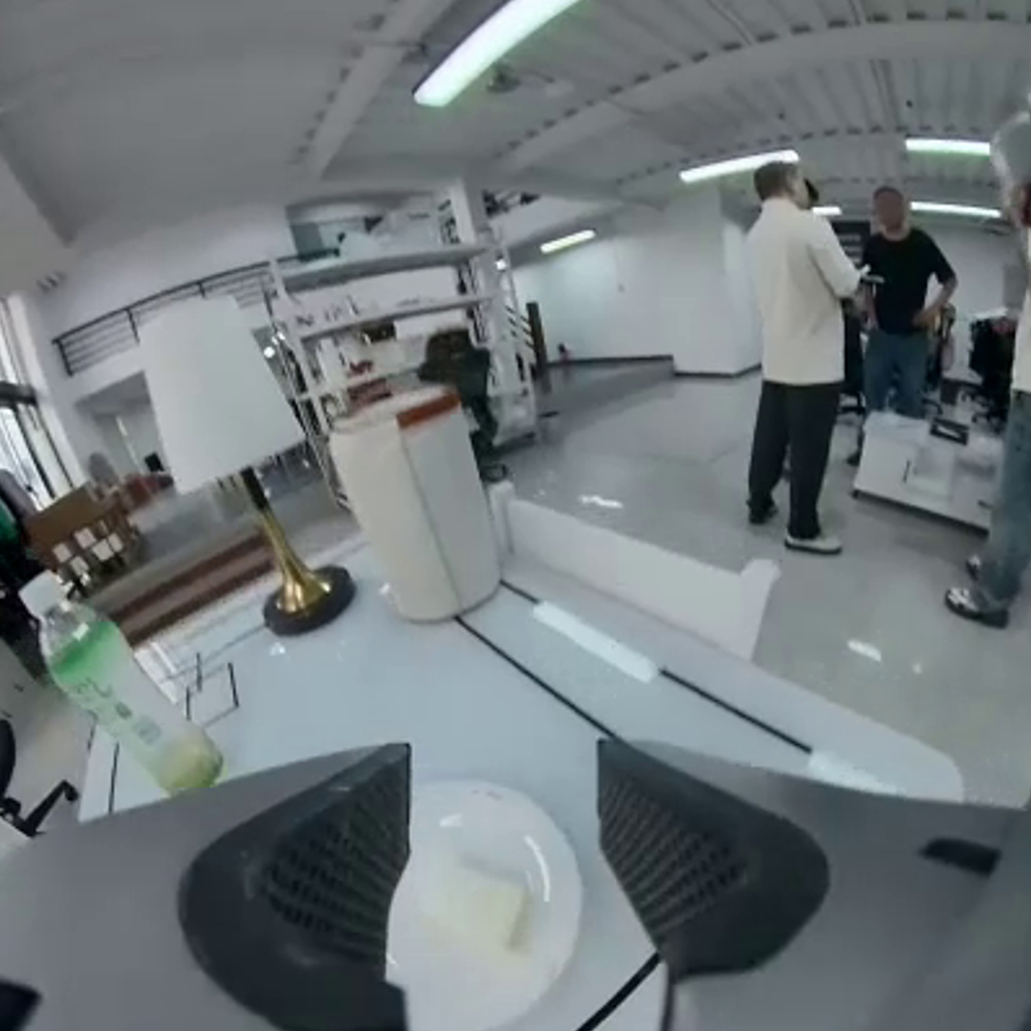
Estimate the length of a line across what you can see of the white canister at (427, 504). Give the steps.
True size ≈ 12.9 cm
Edges: (358, 525), (482, 488)
Size in pixels = sqrt((482 - 358)^2 + (525 - 488)^2) = 129 px
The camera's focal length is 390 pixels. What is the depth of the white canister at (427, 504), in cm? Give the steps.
Distance from the camera = focal length * true size / size in pixels = 390 * 12.9 / 129 = 39.0 cm
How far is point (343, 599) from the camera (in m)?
0.48
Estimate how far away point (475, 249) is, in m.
2.85
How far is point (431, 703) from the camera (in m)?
0.33
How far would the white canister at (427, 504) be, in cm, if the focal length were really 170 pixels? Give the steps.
Distance from the camera = focal length * true size / size in pixels = 170 * 12.9 / 129 = 17.0 cm
